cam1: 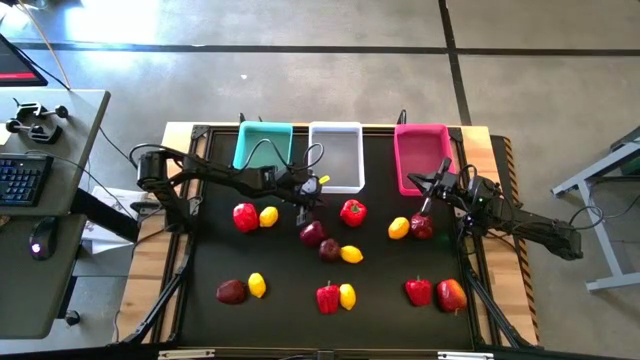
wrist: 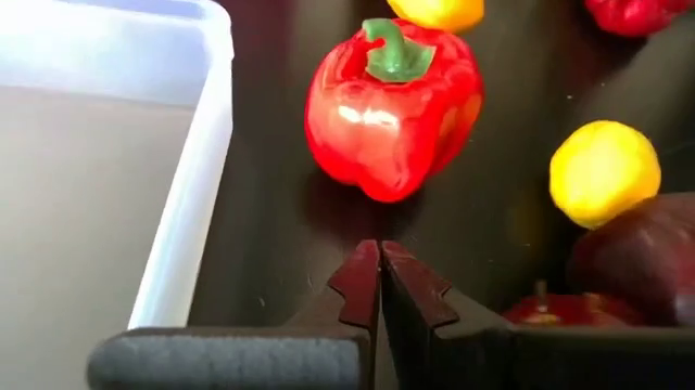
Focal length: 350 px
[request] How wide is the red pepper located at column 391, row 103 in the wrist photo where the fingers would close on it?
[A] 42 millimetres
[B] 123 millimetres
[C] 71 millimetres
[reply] C
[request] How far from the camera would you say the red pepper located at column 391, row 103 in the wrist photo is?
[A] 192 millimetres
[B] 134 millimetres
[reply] B
